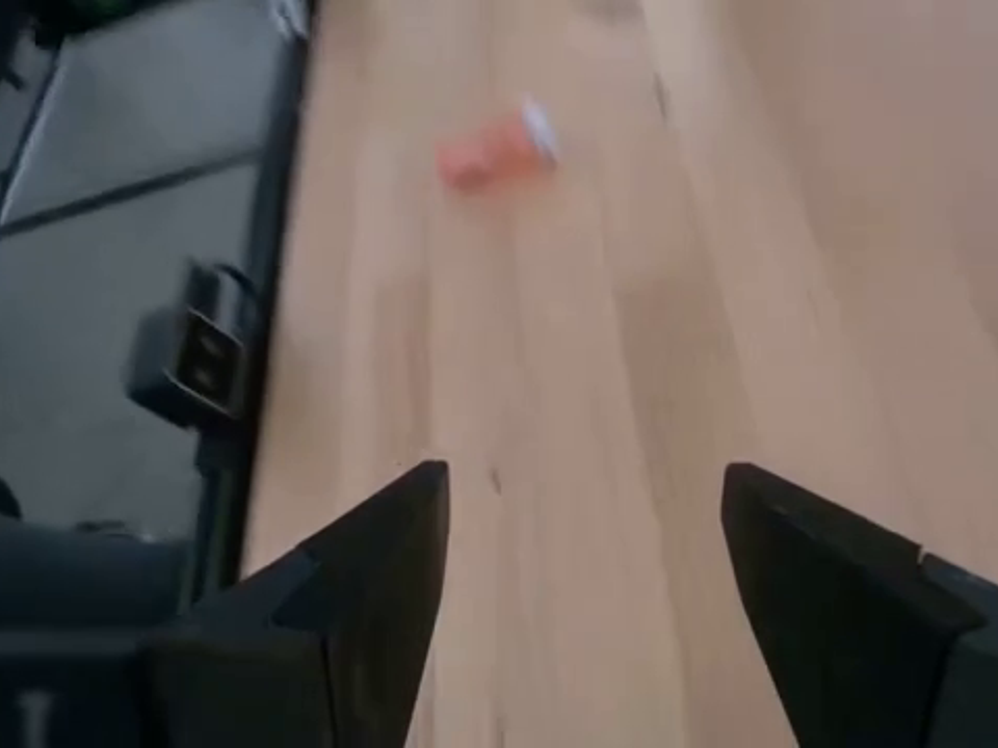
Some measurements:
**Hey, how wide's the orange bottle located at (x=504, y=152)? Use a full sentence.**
A gripper closing on the orange bottle located at (x=504, y=152) needs an opening of about 3.1 cm.

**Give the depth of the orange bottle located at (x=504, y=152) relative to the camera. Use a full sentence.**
The distance between the lens and the orange bottle located at (x=504, y=152) is 37.7 cm.

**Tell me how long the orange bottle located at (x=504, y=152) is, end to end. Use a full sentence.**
In the real world, the longest dimension of the orange bottle located at (x=504, y=152) is about 6.7 cm.

